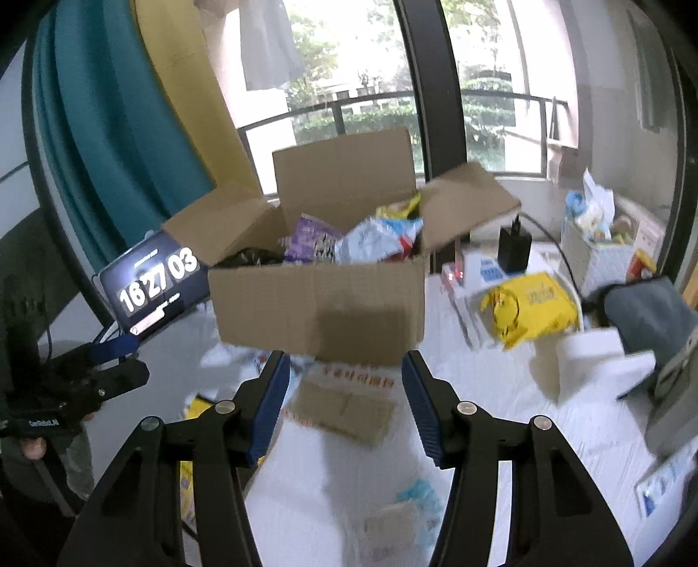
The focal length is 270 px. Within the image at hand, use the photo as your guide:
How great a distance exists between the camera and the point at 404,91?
4.667 feet

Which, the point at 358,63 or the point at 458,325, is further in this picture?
the point at 358,63

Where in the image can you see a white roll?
(588, 352)

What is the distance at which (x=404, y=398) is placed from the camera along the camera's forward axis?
0.837ft

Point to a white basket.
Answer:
[602, 254]

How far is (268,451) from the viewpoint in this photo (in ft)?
0.789

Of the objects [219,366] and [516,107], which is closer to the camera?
[219,366]

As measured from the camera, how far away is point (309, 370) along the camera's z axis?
12.06 inches

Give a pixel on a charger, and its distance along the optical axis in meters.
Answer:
[515, 247], 0.322 meters

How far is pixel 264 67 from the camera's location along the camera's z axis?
910 mm

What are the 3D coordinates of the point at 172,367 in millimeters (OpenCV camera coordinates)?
(-280, 134, 365)

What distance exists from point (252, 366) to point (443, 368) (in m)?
0.250

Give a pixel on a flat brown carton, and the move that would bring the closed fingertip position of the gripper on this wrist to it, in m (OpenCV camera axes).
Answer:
(349, 404), offset (0.005, 0.086, 0.131)

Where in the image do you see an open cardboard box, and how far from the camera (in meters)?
(323,300), 0.287 meters

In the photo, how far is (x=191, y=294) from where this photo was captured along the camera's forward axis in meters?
0.482

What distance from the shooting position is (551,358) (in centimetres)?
24.9

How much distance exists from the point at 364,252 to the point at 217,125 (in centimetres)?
36.7

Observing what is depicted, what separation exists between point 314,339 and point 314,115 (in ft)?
5.937

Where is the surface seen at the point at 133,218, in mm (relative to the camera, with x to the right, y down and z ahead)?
(-456, -147, 443)

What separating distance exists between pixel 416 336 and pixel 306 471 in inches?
7.16

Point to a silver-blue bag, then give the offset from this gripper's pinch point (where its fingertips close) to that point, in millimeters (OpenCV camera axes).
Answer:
(374,240), offset (32, -85, 147)

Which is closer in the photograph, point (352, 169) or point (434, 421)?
point (434, 421)

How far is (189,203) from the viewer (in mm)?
446
